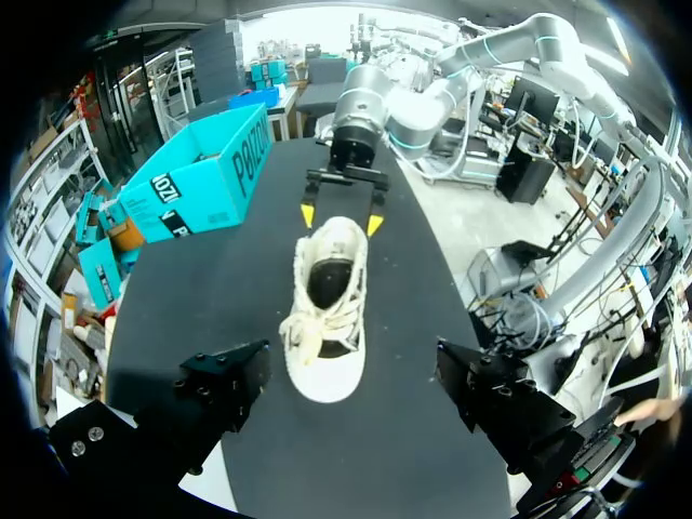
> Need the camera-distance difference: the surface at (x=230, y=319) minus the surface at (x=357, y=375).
About 0.057 m
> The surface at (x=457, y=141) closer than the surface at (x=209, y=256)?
Nope
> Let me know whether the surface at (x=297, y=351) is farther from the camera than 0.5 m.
Nope
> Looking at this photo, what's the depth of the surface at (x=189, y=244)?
About 0.380 m
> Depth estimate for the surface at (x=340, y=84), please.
About 1.559 m
